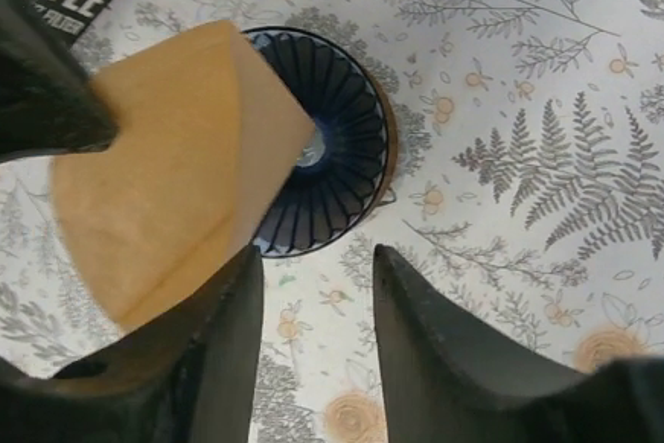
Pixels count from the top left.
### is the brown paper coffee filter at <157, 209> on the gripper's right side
Nope

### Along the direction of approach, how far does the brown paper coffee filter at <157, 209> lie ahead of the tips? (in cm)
About 4.1 cm, forward only.

